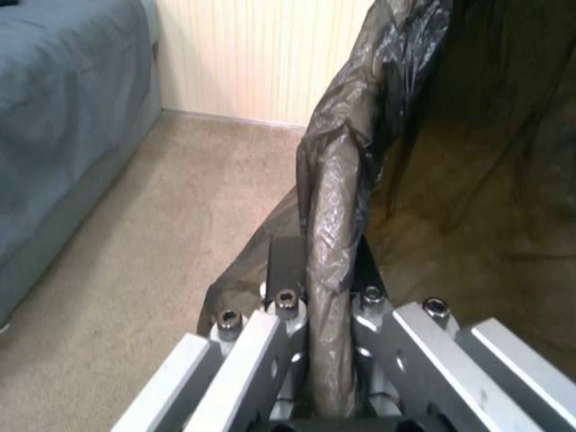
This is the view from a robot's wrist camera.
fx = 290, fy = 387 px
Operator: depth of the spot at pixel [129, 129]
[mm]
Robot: 689 millimeters
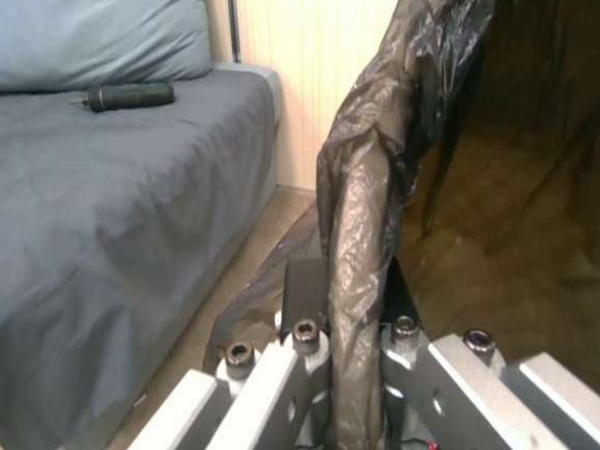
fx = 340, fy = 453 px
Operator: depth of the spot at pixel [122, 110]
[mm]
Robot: 701 millimeters
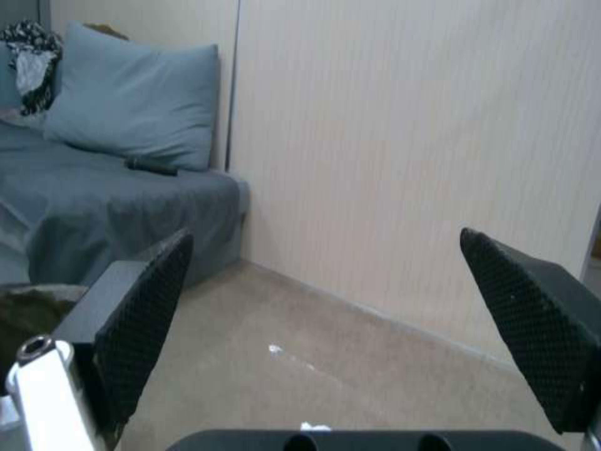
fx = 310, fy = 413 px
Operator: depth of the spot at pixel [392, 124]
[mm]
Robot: 1117 millimeters
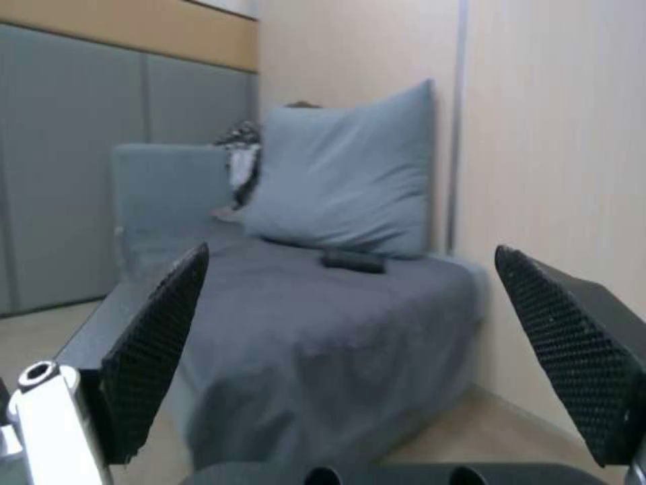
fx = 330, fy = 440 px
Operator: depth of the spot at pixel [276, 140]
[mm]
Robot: 1209 millimeters
